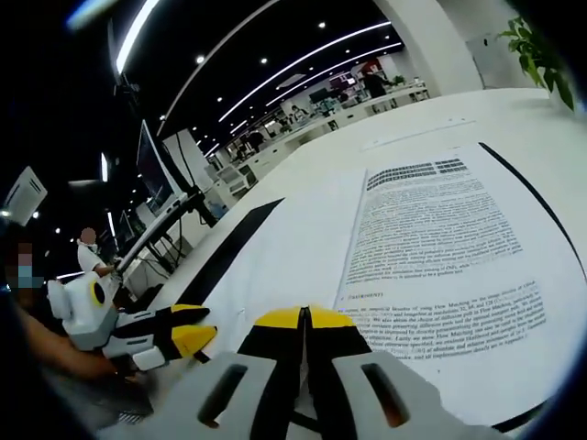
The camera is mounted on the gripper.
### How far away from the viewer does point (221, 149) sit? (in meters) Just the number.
5.261

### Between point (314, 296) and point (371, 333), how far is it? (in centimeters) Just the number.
5.6

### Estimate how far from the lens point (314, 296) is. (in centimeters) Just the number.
13.7

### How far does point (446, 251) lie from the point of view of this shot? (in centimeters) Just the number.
10.0

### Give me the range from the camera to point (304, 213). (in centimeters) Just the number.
27.1

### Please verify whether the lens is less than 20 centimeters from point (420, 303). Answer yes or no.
Yes.

